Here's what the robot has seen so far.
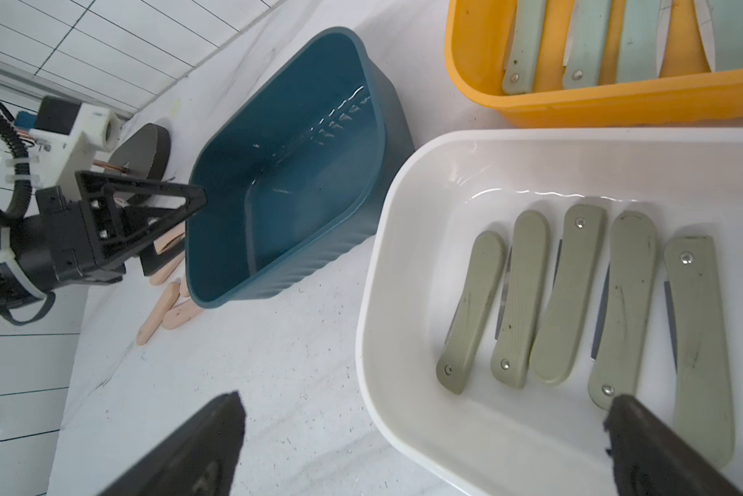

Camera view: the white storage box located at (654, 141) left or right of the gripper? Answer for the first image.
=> Right.
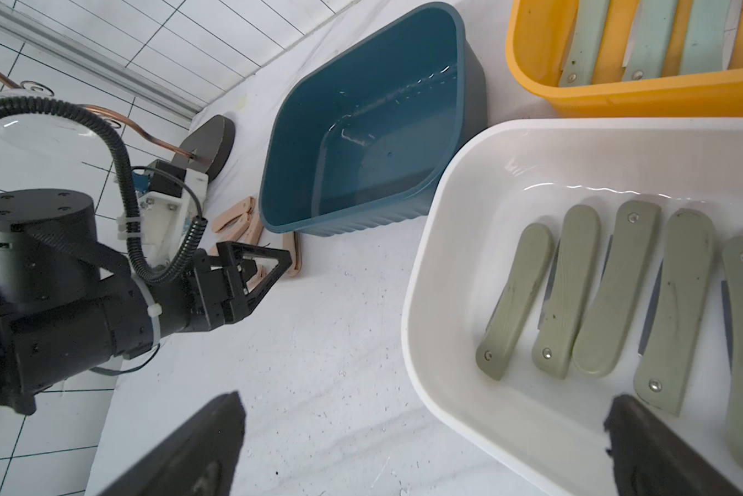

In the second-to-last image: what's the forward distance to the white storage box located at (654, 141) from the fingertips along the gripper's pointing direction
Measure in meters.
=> Roughly 0.095 m.
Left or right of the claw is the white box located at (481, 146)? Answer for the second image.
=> Right.
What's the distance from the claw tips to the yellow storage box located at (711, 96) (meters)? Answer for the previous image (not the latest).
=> Roughly 0.172 m.
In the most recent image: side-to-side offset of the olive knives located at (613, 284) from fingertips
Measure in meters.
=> 0.109 m right.
